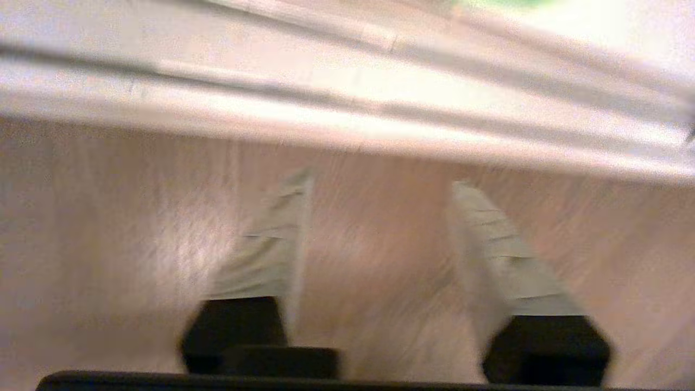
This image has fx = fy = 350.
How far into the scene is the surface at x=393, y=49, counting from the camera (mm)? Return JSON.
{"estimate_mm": 232}

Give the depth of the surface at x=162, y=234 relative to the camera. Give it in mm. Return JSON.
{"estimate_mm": 301}

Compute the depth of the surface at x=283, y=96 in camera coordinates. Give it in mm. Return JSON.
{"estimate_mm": 221}

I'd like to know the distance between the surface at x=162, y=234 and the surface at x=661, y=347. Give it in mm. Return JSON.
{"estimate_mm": 1508}

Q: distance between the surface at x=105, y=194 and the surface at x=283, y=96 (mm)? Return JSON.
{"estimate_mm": 166}

